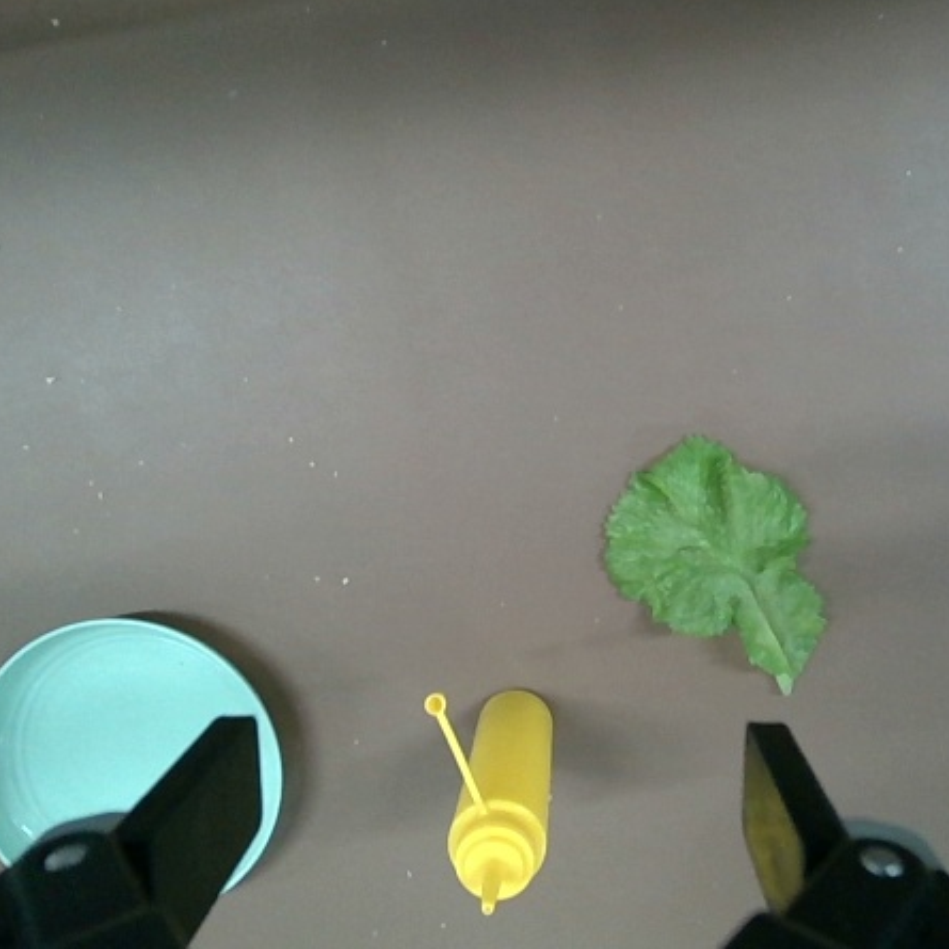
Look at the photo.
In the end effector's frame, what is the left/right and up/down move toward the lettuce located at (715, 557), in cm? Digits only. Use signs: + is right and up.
+10.7, -5.2
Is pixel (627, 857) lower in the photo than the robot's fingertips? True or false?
True
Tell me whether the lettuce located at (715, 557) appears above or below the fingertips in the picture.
Above
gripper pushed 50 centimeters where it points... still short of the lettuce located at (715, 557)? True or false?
False
